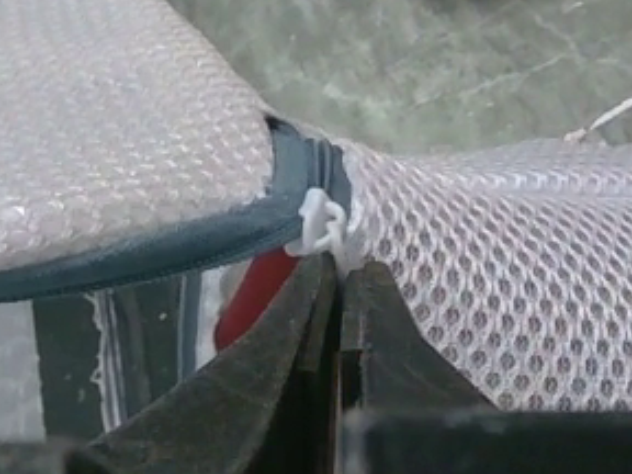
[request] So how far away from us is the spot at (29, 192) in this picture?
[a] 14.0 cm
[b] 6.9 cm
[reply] a
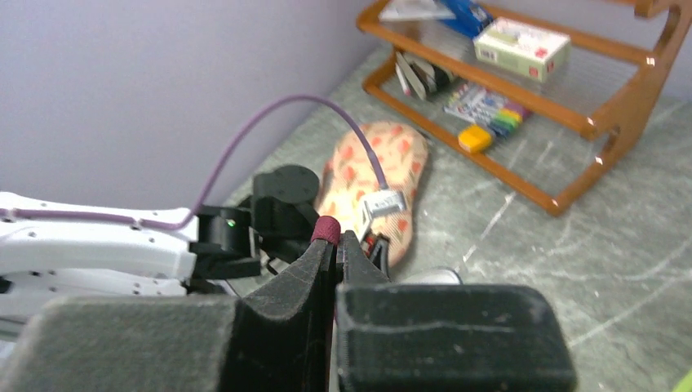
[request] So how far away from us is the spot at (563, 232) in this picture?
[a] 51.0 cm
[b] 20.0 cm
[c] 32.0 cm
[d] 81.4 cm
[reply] a
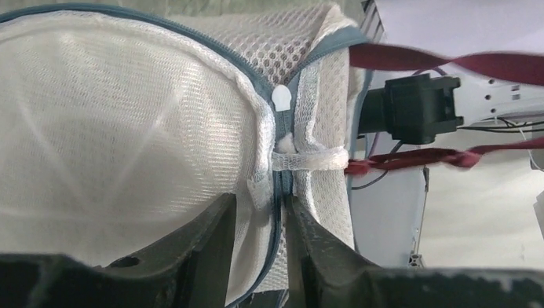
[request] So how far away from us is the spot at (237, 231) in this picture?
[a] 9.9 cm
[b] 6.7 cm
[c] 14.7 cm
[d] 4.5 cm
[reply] c
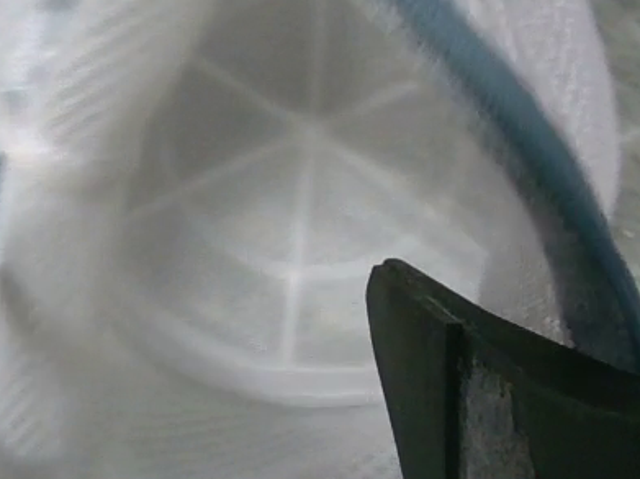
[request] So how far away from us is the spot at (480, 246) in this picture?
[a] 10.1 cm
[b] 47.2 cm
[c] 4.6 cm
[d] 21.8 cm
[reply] d
